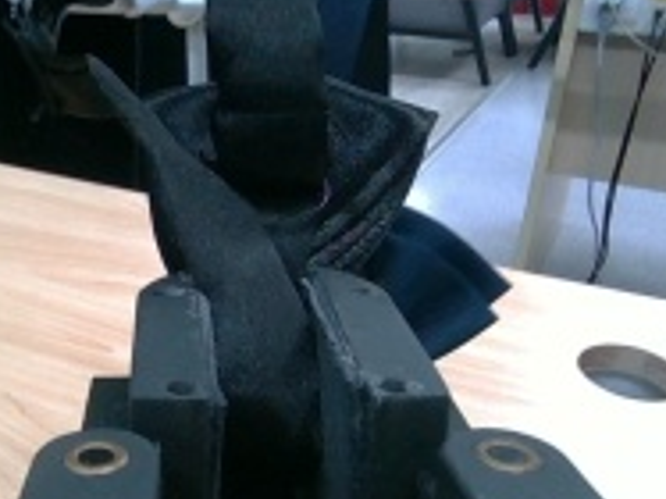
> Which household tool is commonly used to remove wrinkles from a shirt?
A clothes iron
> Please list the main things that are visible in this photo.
Gripper, dark fabric, table, chair, cables
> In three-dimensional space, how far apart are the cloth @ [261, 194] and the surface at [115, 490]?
7.0 cm
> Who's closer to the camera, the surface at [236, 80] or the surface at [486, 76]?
The surface at [236, 80]
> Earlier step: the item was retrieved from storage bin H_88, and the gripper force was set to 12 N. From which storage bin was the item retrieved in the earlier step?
H_88
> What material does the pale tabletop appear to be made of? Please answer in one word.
Wood
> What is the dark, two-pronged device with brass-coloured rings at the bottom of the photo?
A robot gripper
